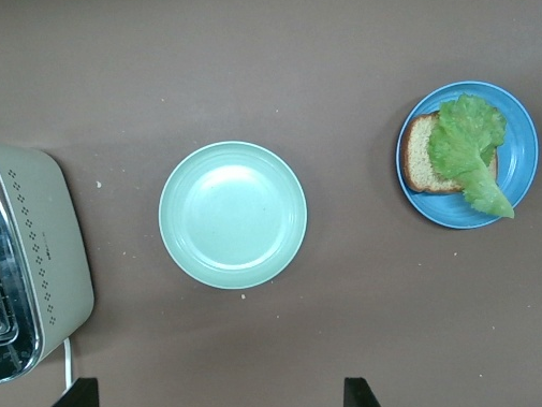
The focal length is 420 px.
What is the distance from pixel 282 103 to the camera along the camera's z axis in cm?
57.8

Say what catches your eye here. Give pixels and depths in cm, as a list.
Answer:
- ruffled green lettuce leaf (466, 144): 54.4 cm
- blue plate (523, 150): 59.2 cm
- pale green plate (233, 215): 57.3 cm
- toaster (46, 257): 43.5 cm

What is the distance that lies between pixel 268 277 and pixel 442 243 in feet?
0.84

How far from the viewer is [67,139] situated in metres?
0.55

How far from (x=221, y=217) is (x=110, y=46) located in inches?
10.70

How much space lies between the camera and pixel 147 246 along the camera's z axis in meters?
0.57

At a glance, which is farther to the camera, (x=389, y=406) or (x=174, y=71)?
(x=389, y=406)

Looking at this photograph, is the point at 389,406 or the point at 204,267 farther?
the point at 389,406

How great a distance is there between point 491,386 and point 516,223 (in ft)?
0.81

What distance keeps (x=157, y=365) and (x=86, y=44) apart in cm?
45.3

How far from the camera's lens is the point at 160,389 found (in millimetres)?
580

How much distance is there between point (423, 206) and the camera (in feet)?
1.92

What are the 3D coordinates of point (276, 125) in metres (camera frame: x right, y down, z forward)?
(0.006, -0.107, 0.579)

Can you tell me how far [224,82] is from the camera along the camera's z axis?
57.0 centimetres

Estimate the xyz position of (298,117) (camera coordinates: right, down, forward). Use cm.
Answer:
(3.7, -11.7, 58.1)

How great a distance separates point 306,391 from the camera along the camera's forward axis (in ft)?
1.96

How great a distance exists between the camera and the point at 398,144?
57.4 cm
